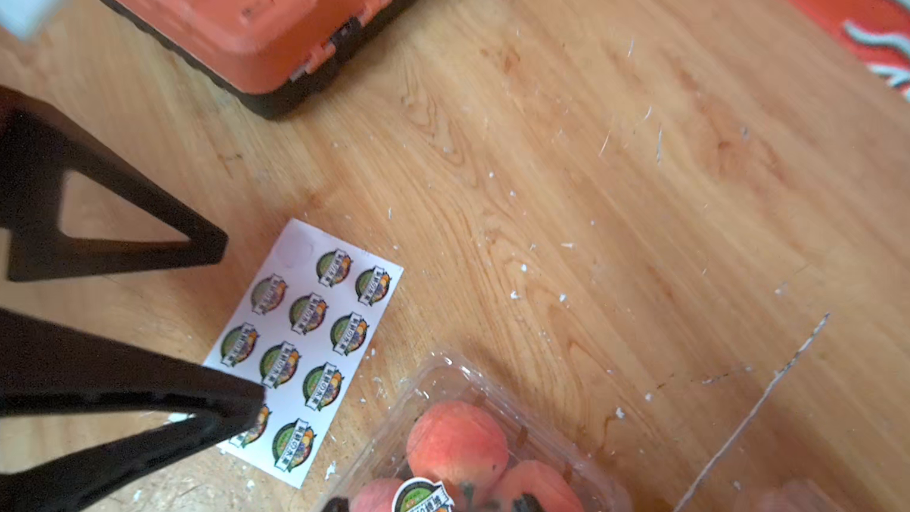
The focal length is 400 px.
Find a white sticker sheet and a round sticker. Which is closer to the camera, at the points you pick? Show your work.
White sticker sheet: pixel (306, 344), depth ≈ 21.9 cm
Round sticker: pixel (421, 511), depth ≈ 15.8 cm
Compare the depths: 15.8 < 21.9
Closer to the camera: round sticker
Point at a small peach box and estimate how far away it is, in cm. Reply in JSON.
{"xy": [467, 455], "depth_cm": 16.6}
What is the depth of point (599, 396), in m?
0.21
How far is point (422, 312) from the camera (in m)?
0.23
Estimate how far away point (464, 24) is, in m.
0.32
